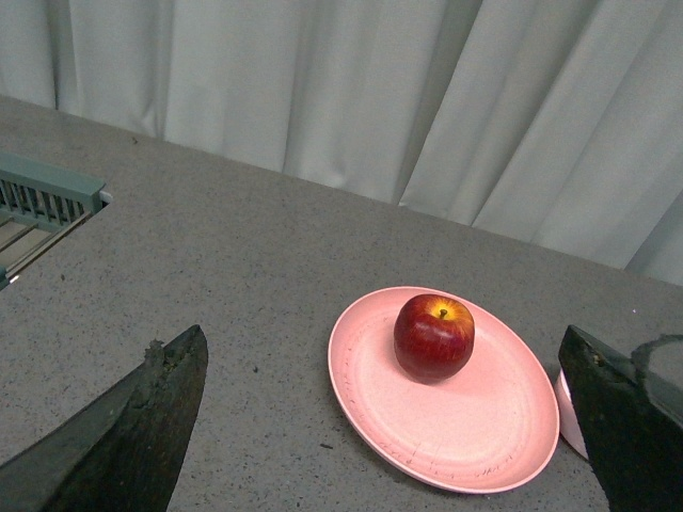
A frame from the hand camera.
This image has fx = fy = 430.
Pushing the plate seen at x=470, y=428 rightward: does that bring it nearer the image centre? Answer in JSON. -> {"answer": "no"}
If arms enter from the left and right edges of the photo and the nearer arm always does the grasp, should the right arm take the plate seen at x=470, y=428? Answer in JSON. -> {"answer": "yes"}
